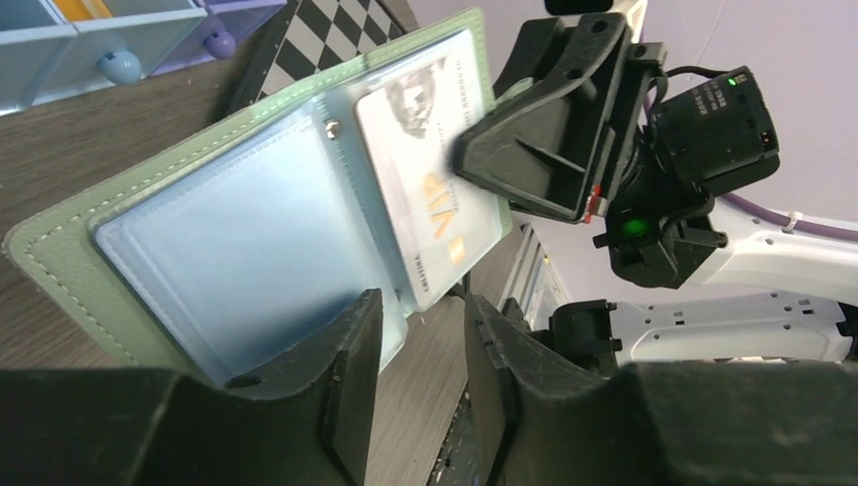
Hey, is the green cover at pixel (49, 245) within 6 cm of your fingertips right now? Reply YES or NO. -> NO
